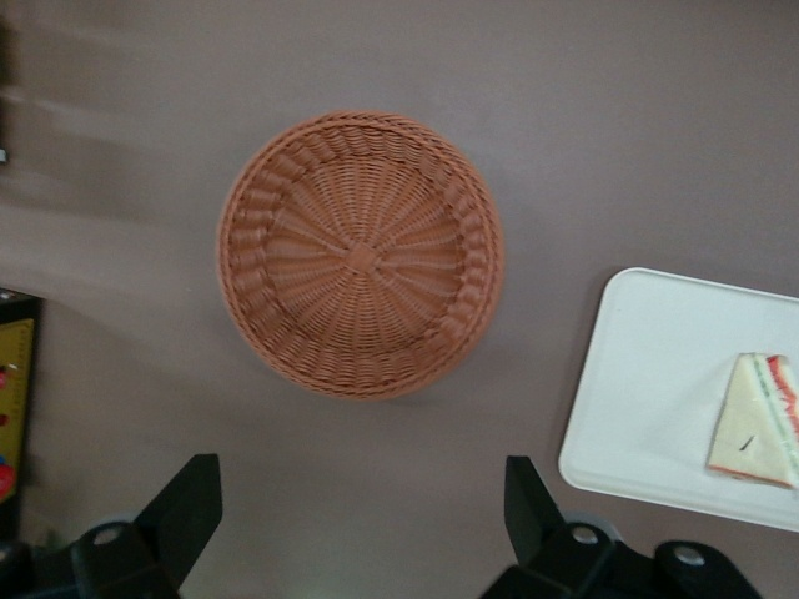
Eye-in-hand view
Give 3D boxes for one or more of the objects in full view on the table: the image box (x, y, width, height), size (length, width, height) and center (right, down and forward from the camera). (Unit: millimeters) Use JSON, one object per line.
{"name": "brown wicker basket", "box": [218, 112, 285, 287], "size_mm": [283, 280, 60], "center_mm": [-41, -42, 516]}

